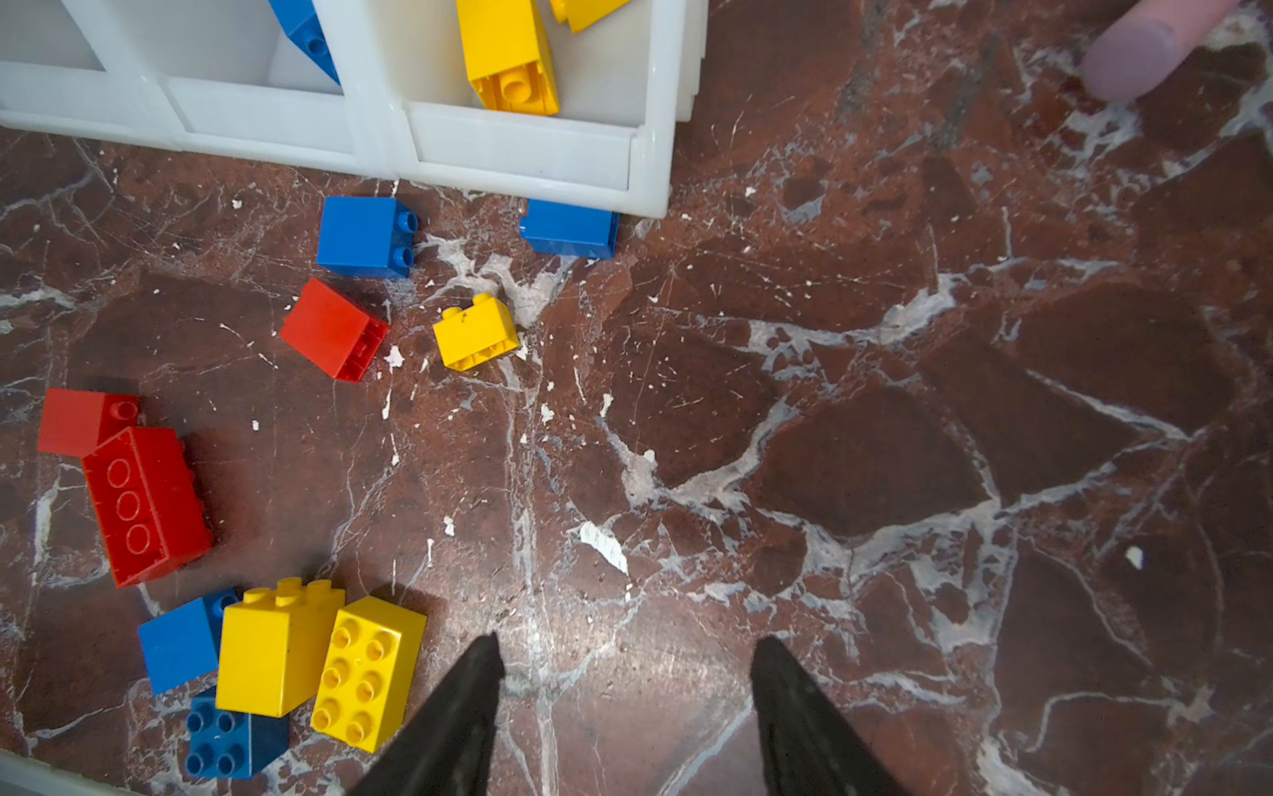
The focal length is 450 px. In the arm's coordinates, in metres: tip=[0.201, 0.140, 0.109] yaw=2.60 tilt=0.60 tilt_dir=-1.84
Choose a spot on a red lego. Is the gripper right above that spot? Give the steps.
Red lego: pixel (333, 333)
Where the gripper would land: (659, 549)
Offset right in the picture: about -0.150 m
Offset up in the picture: about 0.092 m
Picture right, in the arm's axes = (cos(yaw), sin(yaw)) = (cos(2.60), sin(2.60)) = (-0.857, 0.516)
Picture up, in the arm's axes = (-sin(yaw), cos(yaw)) = (-0.516, -0.857)
Move = offset right * picture right + offset up * picture up = -0.150 * (-0.857, 0.516) + 0.092 * (-0.516, -0.857) = (0.081, -0.156) m
Goal = tip + move = (0.201, 0.140) + (0.081, -0.156) = (0.282, -0.016) m
Distance to move = sqrt(0.081^2 + (-0.156)^2) = 0.176 m
Lined up (within 0.02 m)? 0.176 >= 0.02, so no
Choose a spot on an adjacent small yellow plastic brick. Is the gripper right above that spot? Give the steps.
Adjacent small yellow plastic brick: pixel (378, 634)
Where the gripper would land: (659, 549)
Offset right in the picture: about -0.119 m
Offset up in the picture: about -0.033 m
Picture right, in the arm's axes = (cos(yaw), sin(yaw)) = (cos(2.60), sin(2.60)) = (-0.857, 0.516)
Picture up, in the arm's axes = (-sin(yaw), cos(yaw)) = (-0.516, -0.857)
Move = offset right * picture right + offset up * picture up = -0.119 * (-0.857, 0.516) + (-0.033) * (-0.516, -0.857) = (0.119, -0.033) m
Goal = tip + move = (0.201, 0.140) + (0.119, -0.033) = (0.320, 0.107) m
Distance to move = sqrt(0.119^2 + (-0.033)^2) = 0.123 m
Lined up (within 0.02 m)? 0.123 >= 0.02, so no
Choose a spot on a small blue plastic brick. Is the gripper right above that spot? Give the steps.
Small blue plastic brick: pixel (368, 227)
Where the gripper would land: (659, 549)
Offset right in the picture: about -0.133 m
Offset up in the picture: about 0.138 m
Picture right, in the arm's axes = (cos(yaw), sin(yaw)) = (cos(2.60), sin(2.60)) = (-0.857, 0.516)
Picture up, in the arm's axes = (-sin(yaw), cos(yaw)) = (-0.516, -0.857)
Move = offset right * picture right + offset up * picture up = -0.133 * (-0.857, 0.516) + 0.138 * (-0.516, -0.857) = (0.043, -0.187) m
Goal = tip + move = (0.201, 0.140) + (0.043, -0.187) = (0.244, -0.047) m
Distance to move = sqrt(0.043^2 + (-0.187)^2) = 0.192 m
Lined up (within 0.02 m)? 0.192 >= 0.02, so no
